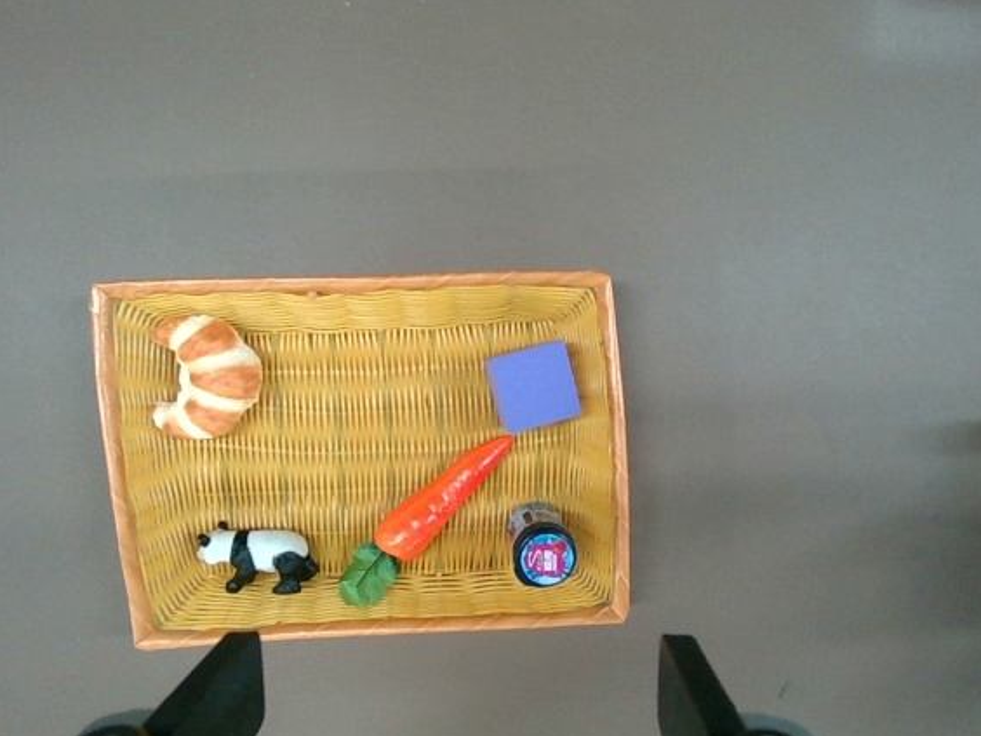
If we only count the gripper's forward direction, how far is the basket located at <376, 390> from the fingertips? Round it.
42 cm more.
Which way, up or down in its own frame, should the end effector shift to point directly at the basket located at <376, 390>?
Go up.
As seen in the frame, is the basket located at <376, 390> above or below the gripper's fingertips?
The basket located at <376, 390> appears above the gripper's fingertips in the frame.
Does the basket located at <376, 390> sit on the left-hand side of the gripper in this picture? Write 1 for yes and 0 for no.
1
